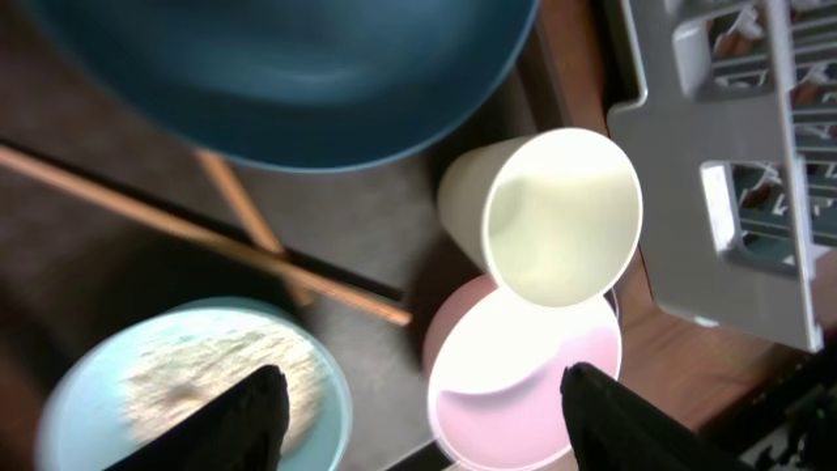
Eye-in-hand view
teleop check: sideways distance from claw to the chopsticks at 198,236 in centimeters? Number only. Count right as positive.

-10.9

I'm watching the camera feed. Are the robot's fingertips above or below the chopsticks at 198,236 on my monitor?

below

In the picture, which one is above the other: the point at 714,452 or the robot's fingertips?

the robot's fingertips

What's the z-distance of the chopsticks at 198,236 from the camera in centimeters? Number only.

20.7

